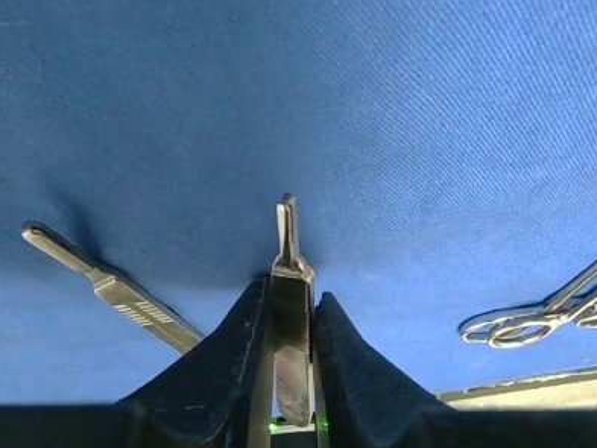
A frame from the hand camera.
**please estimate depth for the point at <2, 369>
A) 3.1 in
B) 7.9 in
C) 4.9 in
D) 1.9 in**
B

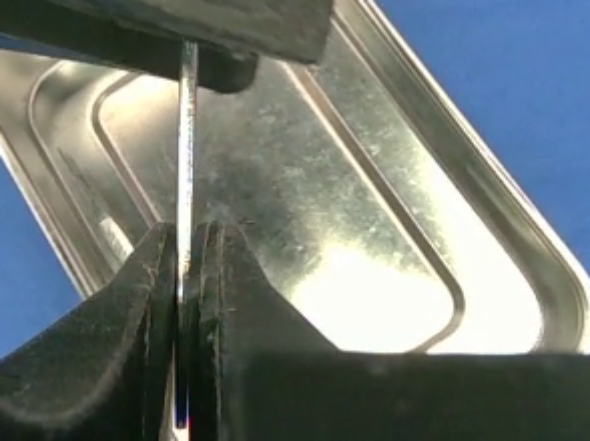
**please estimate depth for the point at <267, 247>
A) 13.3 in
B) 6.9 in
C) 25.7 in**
A

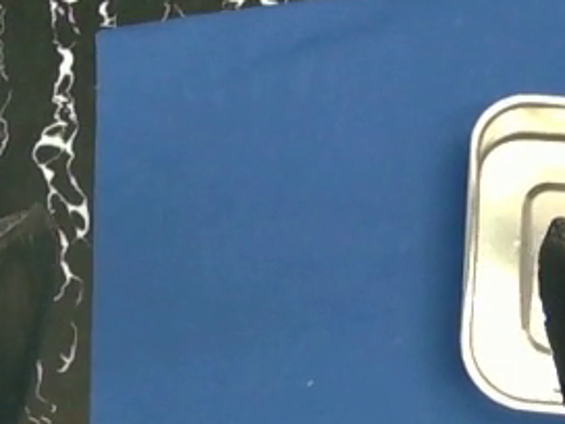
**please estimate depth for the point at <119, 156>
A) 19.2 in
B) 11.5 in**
A

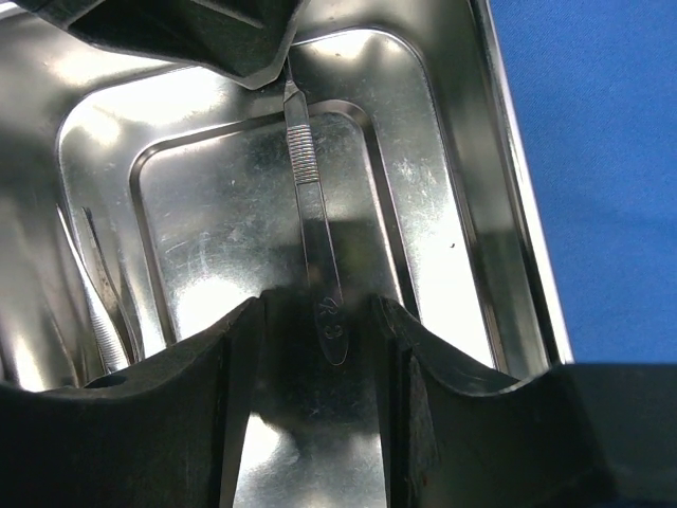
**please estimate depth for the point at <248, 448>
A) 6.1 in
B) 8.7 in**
A

